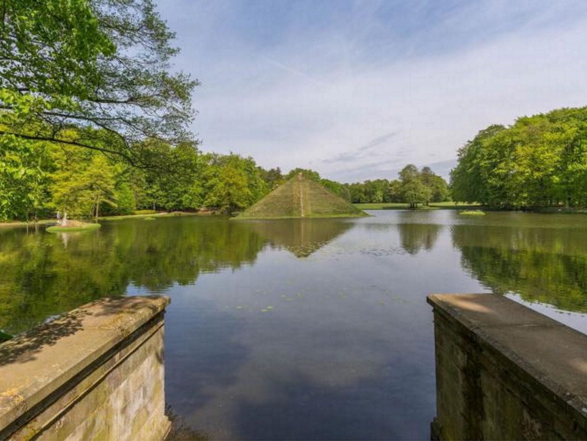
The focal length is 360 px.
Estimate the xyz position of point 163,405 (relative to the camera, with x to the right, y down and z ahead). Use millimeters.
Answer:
(-2044, 2903, 5677)

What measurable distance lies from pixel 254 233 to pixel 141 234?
36.4 ft

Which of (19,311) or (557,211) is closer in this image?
(19,311)

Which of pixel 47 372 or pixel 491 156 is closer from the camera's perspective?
pixel 47 372

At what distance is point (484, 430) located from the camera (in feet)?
13.0

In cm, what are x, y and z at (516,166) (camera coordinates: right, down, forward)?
(3669, -892, 6068)

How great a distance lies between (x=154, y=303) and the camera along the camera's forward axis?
5.35m

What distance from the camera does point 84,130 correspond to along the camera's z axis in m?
9.96

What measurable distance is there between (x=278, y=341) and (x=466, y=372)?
5.25 meters

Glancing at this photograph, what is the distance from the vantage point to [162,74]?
1055 centimetres

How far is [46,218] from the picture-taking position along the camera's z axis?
58469mm

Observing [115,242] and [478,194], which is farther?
[478,194]

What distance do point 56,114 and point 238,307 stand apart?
23.8 feet

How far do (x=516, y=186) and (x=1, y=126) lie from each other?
69138 millimetres

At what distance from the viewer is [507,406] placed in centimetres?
350

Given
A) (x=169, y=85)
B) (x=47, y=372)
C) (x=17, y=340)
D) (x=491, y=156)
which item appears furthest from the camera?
(x=491, y=156)

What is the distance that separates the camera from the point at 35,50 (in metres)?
6.06

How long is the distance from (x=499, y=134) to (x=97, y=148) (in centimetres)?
7474

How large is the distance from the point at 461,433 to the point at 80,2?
7.41 m

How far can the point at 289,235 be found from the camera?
33.9 metres

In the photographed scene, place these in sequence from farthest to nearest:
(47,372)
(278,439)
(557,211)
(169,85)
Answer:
1. (557,211)
2. (169,85)
3. (278,439)
4. (47,372)

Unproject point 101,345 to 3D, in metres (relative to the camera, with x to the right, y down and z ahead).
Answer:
(-1.99, 1.30, 3.73)

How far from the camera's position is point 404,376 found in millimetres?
7210
